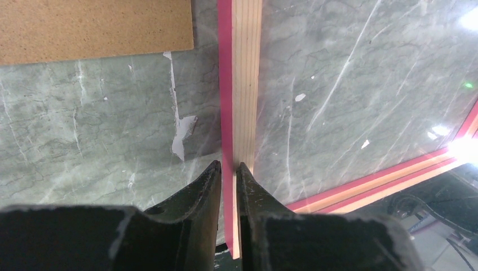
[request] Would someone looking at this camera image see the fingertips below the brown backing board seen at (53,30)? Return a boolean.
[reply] True
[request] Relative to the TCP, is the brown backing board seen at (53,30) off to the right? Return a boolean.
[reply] False
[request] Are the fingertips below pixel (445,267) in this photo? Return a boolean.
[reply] False
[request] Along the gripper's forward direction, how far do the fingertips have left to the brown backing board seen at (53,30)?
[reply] 0.4 in
